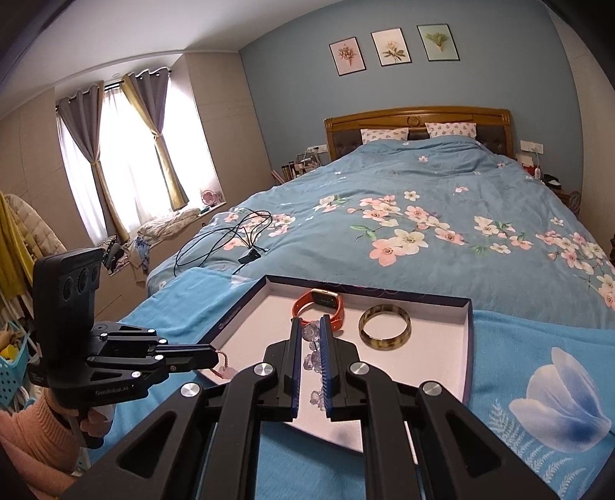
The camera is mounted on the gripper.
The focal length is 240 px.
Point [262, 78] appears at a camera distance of 214 cm.
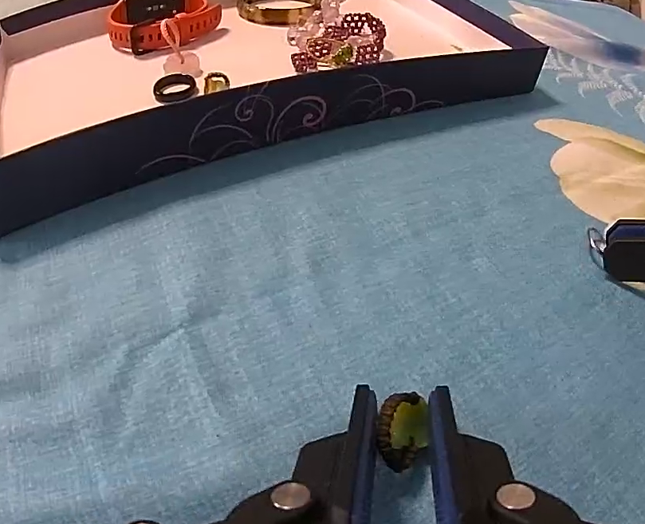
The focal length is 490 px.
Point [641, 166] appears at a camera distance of 23 cm.
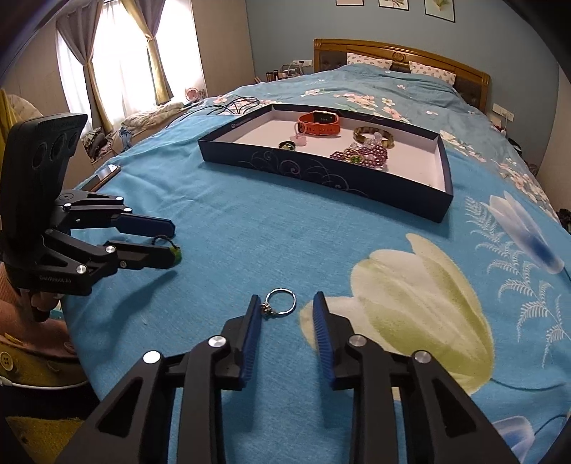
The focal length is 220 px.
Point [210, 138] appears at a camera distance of 26 cm.
